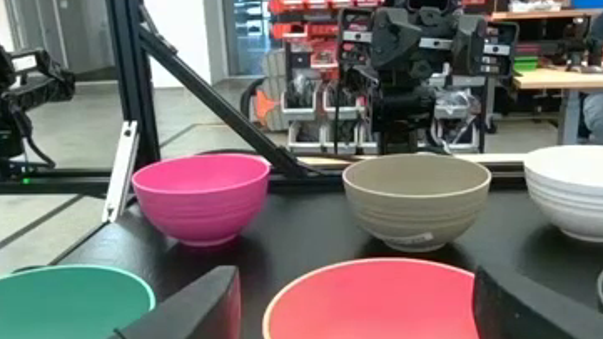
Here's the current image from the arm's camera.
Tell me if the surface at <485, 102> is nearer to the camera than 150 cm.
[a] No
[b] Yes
[a] No
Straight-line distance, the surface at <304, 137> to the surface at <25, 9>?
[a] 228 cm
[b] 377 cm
[b] 377 cm
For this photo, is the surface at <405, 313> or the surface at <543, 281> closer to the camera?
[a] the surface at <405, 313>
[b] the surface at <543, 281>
[a] the surface at <405, 313>
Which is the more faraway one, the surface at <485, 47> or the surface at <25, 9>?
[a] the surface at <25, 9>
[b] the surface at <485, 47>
[a] the surface at <25, 9>
